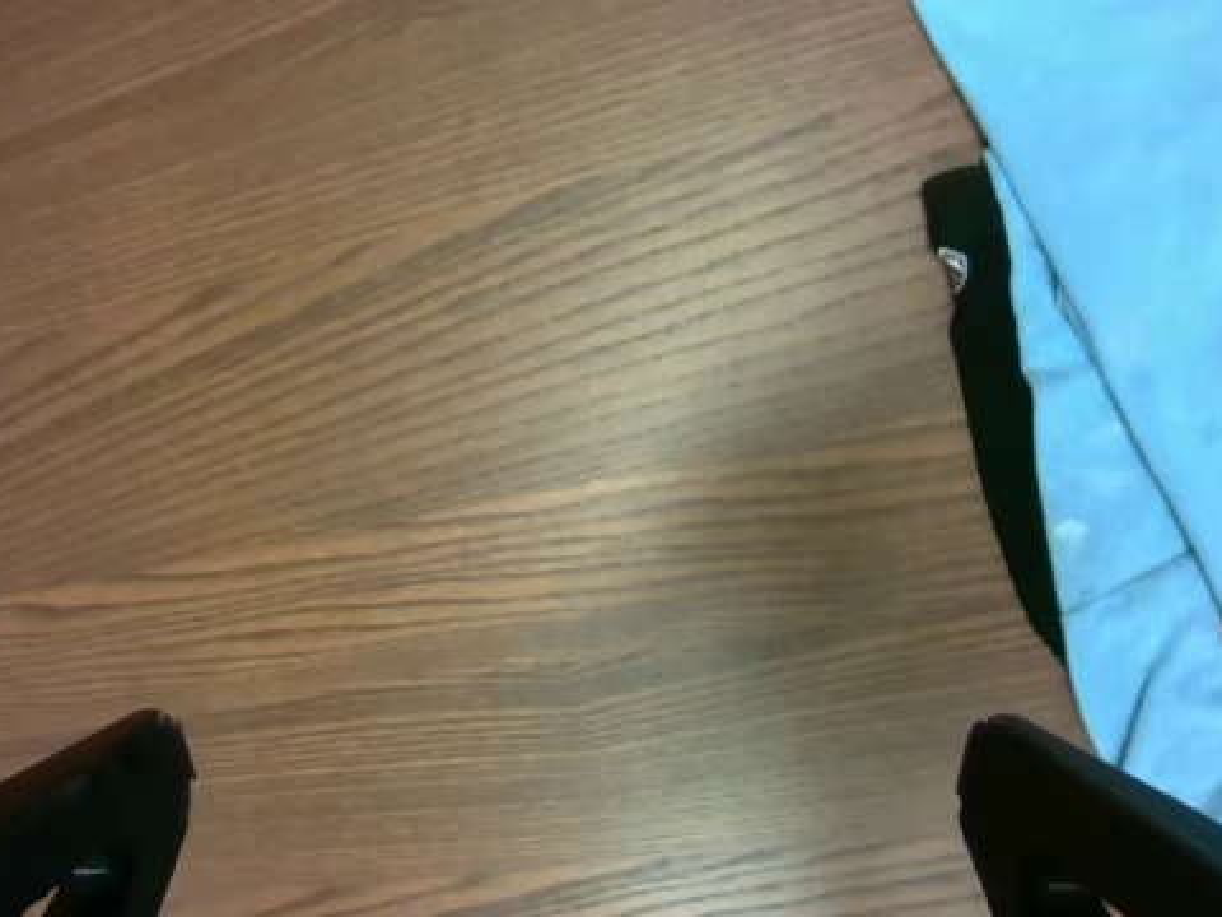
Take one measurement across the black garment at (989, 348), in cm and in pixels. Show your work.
Real size ≈ 17.6 cm
Edge pixels: (955, 172), (1049, 647)
Size in the image = √((1049 - 955)² + (647 - 172)²) = 484 px
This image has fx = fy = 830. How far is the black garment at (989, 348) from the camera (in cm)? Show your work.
Distance from the camera = focal length · real size / size in the image = 830 · 17.6 / 484 = 30.2 cm
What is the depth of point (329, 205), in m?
0.351
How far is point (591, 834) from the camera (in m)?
0.353
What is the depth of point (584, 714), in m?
0.349
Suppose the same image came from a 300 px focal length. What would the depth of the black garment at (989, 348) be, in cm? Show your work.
Distance from the camera = focal length · real size / size in the image = 300 · 17.6 / 484 = 10.9 cm
